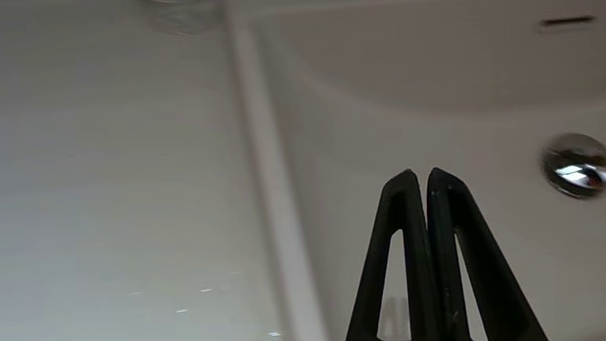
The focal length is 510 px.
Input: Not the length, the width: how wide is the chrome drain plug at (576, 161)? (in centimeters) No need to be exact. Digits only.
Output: 7
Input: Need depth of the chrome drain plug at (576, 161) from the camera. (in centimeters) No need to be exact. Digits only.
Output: 48
